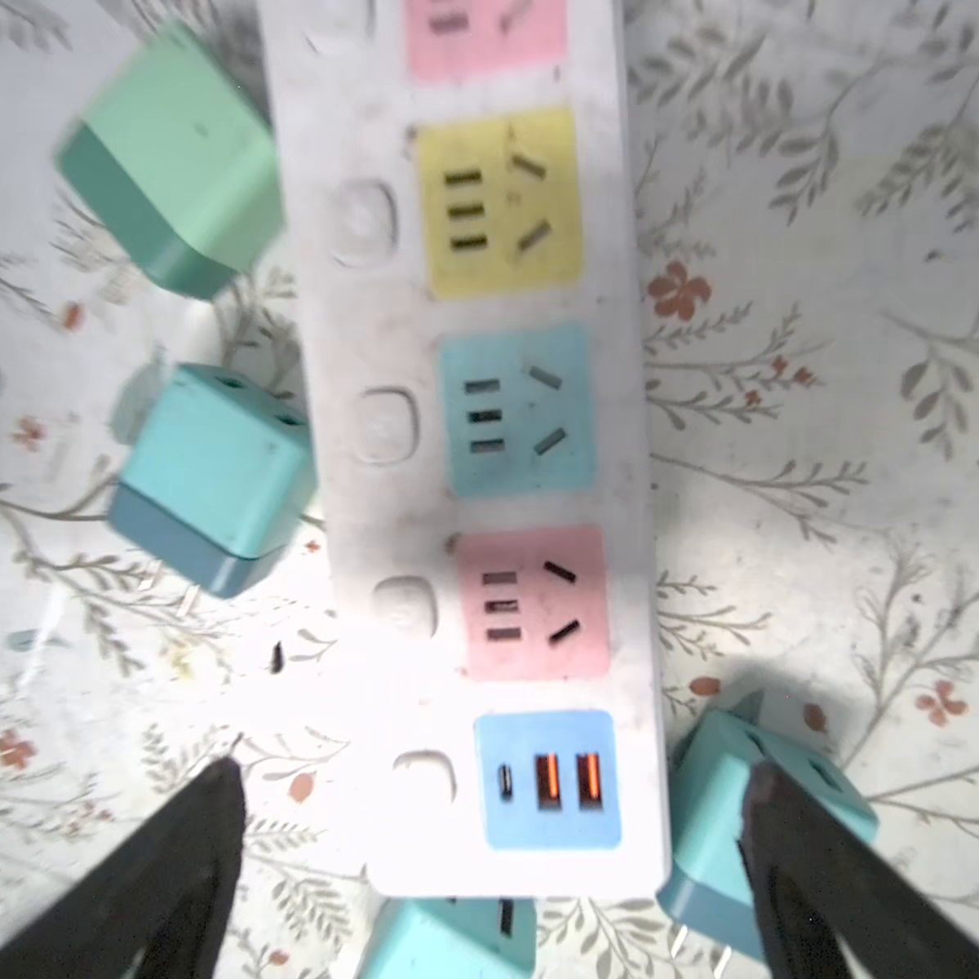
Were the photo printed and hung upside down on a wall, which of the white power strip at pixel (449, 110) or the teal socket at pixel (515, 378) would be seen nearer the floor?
the white power strip
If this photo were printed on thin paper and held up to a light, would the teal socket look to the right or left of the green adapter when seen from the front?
right
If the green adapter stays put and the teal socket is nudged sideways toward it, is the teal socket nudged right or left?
left
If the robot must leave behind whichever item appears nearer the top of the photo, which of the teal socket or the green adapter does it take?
the teal socket
